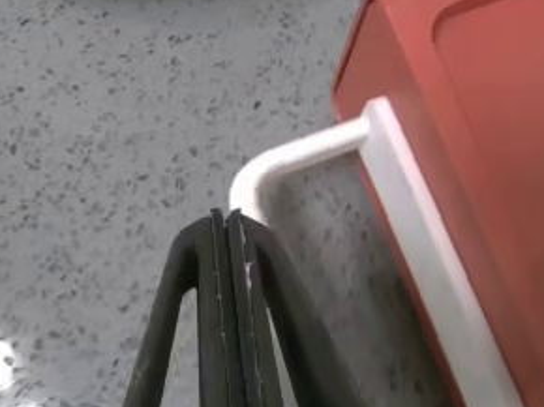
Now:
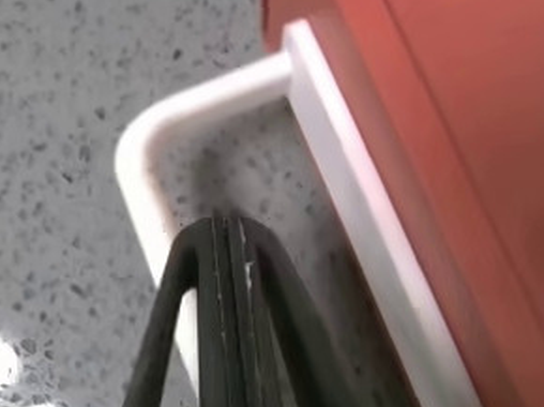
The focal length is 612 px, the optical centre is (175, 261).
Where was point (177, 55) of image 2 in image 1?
[257, 105]
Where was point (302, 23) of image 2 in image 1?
[383, 99]
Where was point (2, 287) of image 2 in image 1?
[111, 293]
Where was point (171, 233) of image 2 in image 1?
hidden
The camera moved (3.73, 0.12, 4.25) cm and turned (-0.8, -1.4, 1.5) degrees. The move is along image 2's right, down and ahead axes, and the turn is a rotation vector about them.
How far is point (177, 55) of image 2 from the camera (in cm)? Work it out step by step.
Match in image 1: (257, 105)
Lens distortion: small
With the camera's turn undone = (257, 105) rotated by (0.8, 1.4, -1.5) degrees = (268, 93)
Disparity in x = 268 - 177 = 91 px
Pixels from centre = 268 - 175 = 93 px
Depth = (focal length · move right - pixels from centre · move ahead) / disparity = (612 · 3.73 - 93 · 4.25) / 91 = (2282.76 - 395.25) / 91 = 1887.51 / 91 = 20.7 cm
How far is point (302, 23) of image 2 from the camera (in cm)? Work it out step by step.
Match in image 1: (383, 99)
Lens distortion: small
With the camera's turn undone = (383, 99) rotated by (0.8, 1.4, -1.5) degrees = (396, 83)
Disparity in x = 396 - 302 = 94 px
Pixels from centre = 396 - 175 = 221 px
Depth = (focal length · move right - pixels from centre · move ahead) / disparity = (612 · 3.73 - 221 · 4.25) / 94 = (2282.76 - 939.25) / 94 = 1343.51 / 94 = 14.3 cm
